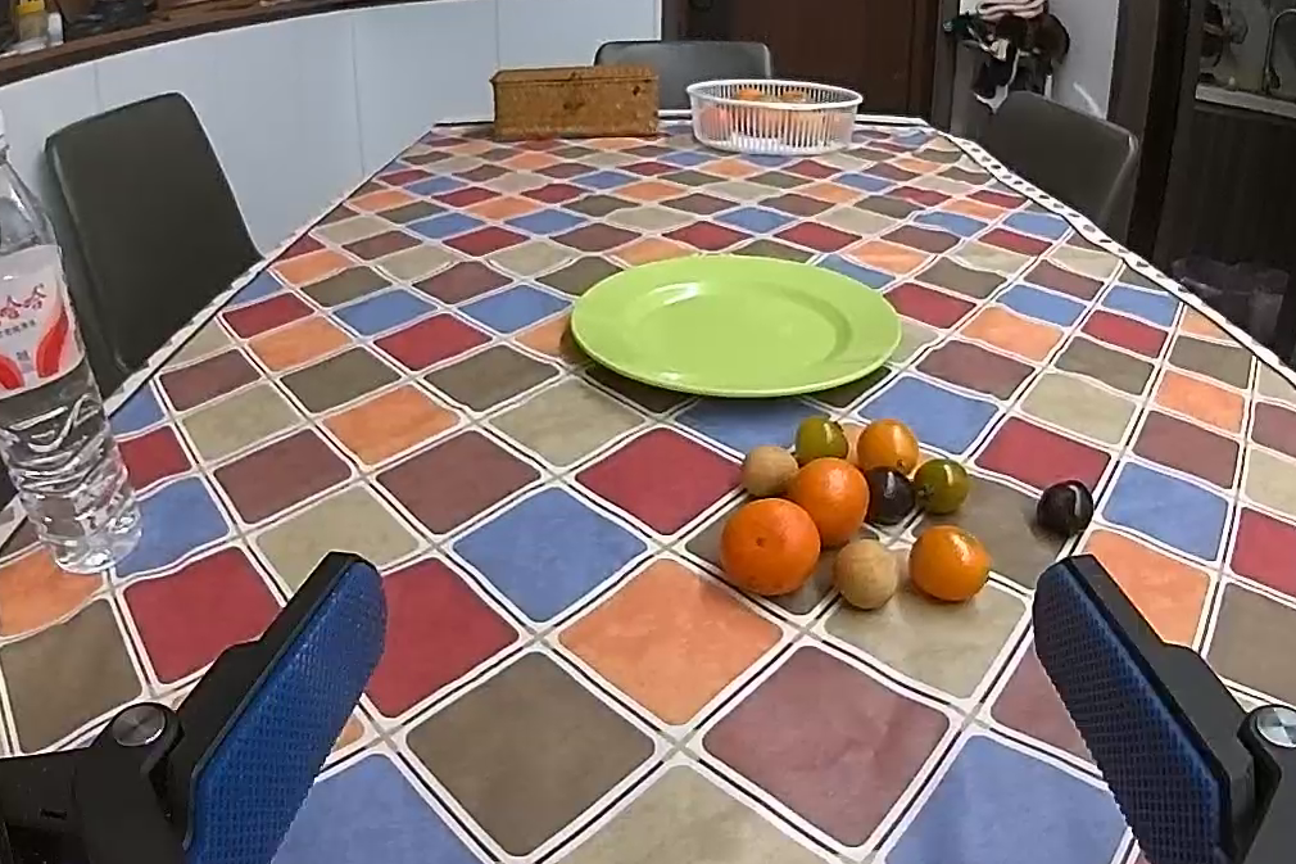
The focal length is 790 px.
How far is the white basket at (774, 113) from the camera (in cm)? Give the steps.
True size: about 23.9 cm
Edge pixels: (689, 113), (855, 120)
Apparent size = sqrt((855 - 689)^2 + (120 - 113)^2) = 166 px
Depth = focal length * true size / apparent size = 790 * 23.9 / 166 = 113.7 cm
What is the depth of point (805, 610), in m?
0.312
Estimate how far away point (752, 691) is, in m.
0.273
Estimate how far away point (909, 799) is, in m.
0.227
